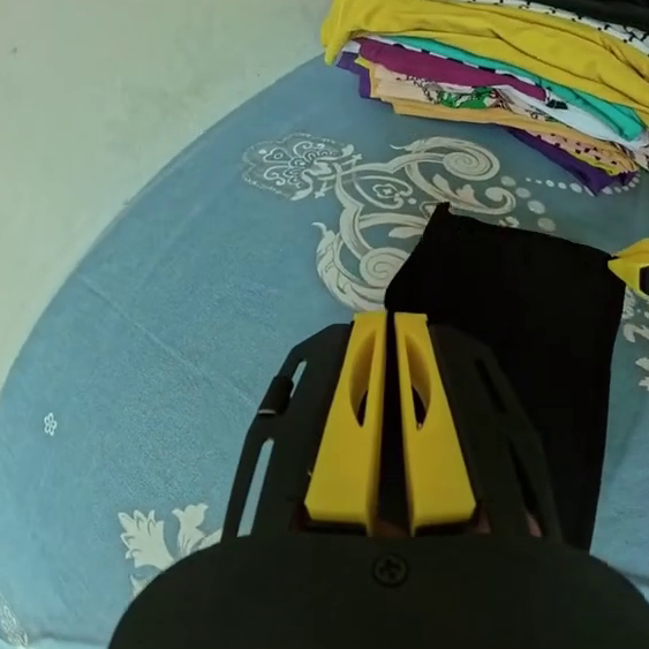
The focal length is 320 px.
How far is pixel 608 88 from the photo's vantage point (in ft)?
0.53

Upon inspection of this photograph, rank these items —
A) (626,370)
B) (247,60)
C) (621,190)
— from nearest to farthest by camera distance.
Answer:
(626,370), (621,190), (247,60)

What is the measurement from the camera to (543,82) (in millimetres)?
211

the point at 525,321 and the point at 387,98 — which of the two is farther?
the point at 387,98

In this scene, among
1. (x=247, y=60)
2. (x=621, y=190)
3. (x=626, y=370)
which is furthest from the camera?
(x=247, y=60)

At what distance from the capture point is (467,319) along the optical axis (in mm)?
263

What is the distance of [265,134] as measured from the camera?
1.327 feet

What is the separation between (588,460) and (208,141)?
1.932ft

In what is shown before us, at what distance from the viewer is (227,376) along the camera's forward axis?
0.28m

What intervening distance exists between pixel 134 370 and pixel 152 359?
0.03 meters

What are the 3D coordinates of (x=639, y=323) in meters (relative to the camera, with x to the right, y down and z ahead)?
(0.291, -0.001, 0.208)

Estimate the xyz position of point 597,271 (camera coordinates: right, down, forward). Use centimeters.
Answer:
(26.0, -5.3, 23.6)

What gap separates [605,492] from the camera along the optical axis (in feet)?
0.55

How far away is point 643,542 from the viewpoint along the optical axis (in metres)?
0.14

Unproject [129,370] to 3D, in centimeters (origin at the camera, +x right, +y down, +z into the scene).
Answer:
(-20.0, 4.5, 30.1)

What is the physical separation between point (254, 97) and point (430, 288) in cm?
44.6

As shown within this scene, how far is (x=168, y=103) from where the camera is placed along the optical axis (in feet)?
1.23

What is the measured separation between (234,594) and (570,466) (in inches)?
9.92

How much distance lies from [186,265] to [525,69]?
1.286 feet

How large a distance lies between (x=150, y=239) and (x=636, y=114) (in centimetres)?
53.2

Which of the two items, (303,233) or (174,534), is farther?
(303,233)

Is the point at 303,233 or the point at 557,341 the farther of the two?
the point at 303,233

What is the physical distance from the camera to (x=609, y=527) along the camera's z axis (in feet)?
0.52
